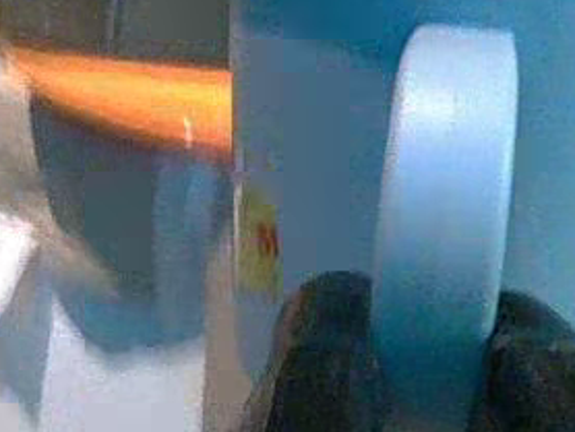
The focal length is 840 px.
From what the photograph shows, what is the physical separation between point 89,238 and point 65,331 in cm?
5.5

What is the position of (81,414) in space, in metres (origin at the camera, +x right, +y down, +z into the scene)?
(-0.104, 0.101, 0.429)

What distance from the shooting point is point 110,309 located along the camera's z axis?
1.300ft

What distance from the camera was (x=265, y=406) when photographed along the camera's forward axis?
0.07 metres

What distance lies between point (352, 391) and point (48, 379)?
39.4cm

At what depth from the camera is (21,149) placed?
421 millimetres

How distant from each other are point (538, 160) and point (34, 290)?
1.174ft

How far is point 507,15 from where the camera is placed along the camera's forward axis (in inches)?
3.97

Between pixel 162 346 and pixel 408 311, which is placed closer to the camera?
pixel 408 311

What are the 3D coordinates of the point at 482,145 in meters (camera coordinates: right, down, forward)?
(0.020, -0.007, 0.084)

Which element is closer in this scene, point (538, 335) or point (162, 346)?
point (538, 335)

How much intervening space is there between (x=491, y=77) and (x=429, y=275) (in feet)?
0.08

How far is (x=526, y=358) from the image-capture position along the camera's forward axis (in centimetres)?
7.7

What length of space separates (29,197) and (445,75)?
14.06 inches

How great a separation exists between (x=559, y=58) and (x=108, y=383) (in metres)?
0.35

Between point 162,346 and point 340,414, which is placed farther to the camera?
point 162,346

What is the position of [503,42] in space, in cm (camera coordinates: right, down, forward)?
(2.5, -2.0, 9.6)

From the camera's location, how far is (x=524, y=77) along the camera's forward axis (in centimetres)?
10.3

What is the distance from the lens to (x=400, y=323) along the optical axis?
85 mm

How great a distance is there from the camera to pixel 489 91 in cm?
8.9

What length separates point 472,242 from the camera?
0.08 metres
